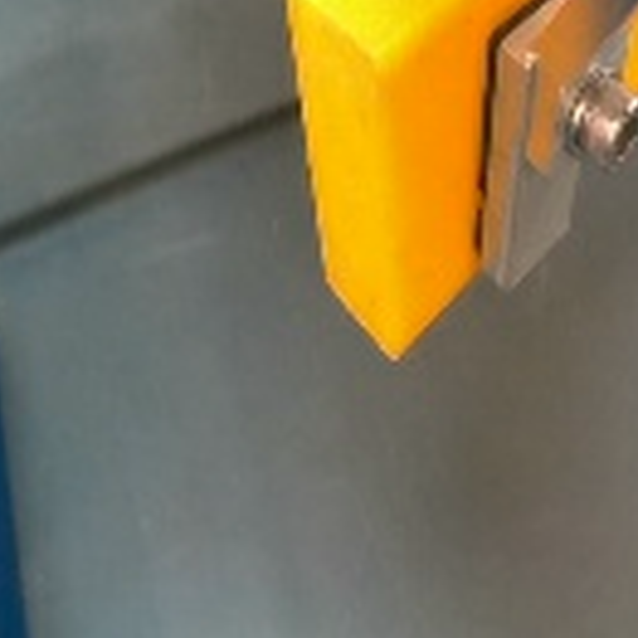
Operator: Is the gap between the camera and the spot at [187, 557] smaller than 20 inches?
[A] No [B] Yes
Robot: [B] Yes
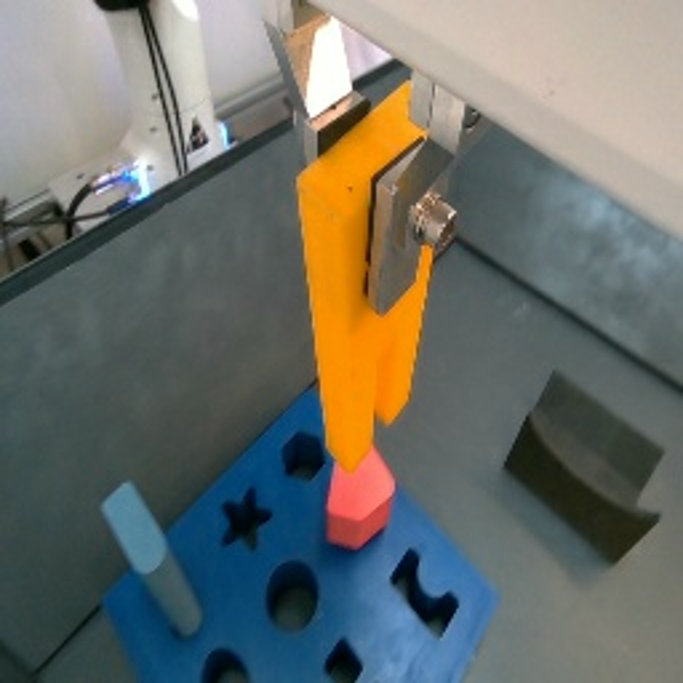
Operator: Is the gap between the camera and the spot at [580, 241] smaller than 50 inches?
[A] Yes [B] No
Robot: [A] Yes
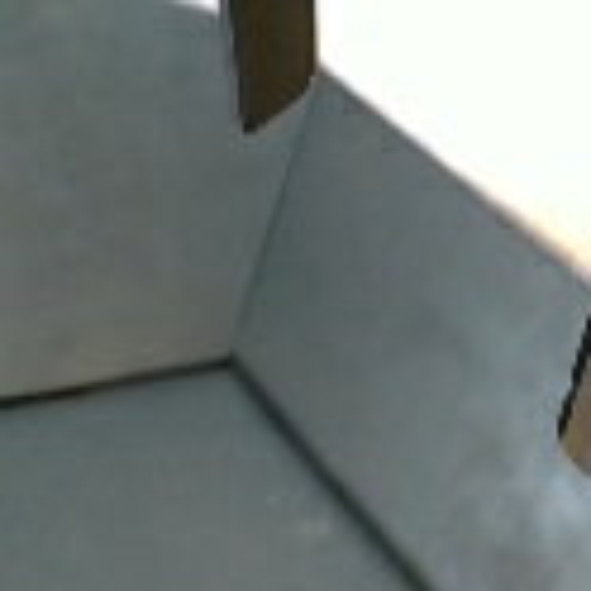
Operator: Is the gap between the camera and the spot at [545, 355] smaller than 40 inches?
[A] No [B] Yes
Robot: [B] Yes
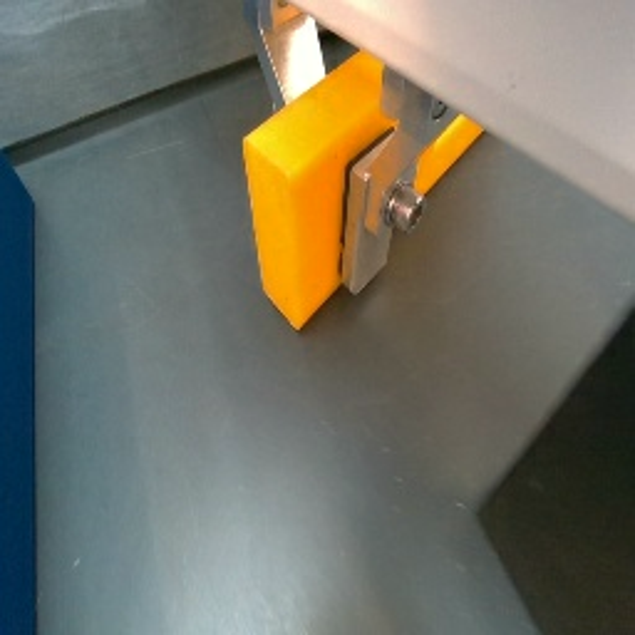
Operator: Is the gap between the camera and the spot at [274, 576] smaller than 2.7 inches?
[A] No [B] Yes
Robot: [A] No
